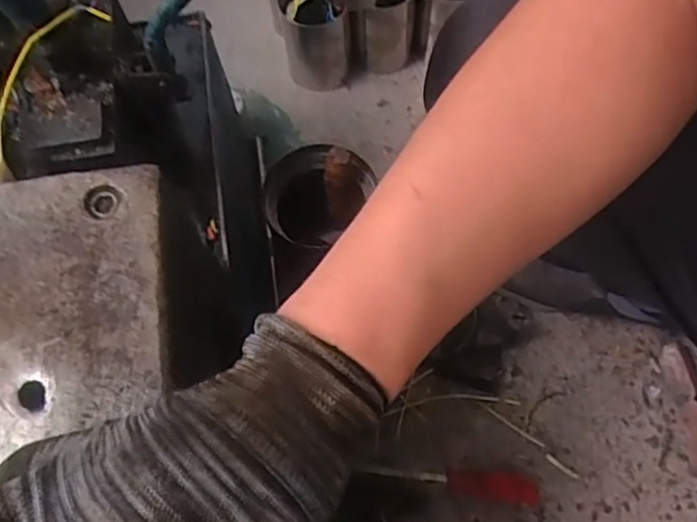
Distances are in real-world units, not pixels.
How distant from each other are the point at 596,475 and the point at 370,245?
55.9cm

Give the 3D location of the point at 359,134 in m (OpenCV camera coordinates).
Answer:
(0.016, -0.177, 0.896)

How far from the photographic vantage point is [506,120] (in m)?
0.270

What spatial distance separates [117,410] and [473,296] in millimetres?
173

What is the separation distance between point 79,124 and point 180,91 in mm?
88

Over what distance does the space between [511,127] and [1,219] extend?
0.267m

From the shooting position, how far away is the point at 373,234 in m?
0.277

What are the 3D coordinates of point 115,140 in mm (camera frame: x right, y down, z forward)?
(-173, -90, 484)

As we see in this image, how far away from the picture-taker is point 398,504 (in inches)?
27.03

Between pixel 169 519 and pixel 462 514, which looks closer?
pixel 169 519

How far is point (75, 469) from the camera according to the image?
9.13 inches

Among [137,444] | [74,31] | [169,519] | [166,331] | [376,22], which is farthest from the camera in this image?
[376,22]

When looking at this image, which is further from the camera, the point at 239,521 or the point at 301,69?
the point at 301,69

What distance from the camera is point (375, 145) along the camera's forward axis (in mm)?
890

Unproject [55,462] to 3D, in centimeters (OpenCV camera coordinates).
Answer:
(-10.6, 7.3, 23.8)

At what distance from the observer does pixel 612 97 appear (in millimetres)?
261

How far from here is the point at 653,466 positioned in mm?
708

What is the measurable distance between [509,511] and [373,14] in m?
0.619

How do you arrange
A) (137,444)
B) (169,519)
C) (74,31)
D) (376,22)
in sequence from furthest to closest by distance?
(376,22) → (74,31) → (137,444) → (169,519)

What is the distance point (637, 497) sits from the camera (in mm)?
695

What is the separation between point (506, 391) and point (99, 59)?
1.780ft

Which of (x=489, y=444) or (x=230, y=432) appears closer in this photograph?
(x=230, y=432)

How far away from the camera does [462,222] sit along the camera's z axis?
0.276m
